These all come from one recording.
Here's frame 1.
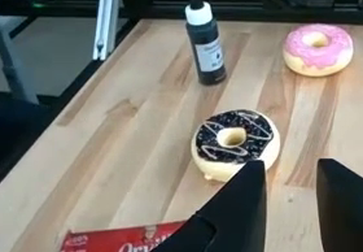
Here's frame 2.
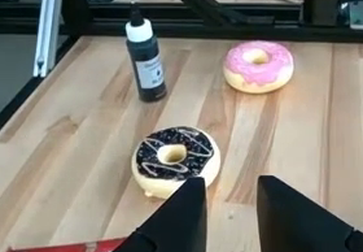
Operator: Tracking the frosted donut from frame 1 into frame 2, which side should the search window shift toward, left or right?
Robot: left
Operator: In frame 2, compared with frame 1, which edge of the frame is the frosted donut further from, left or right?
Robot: right
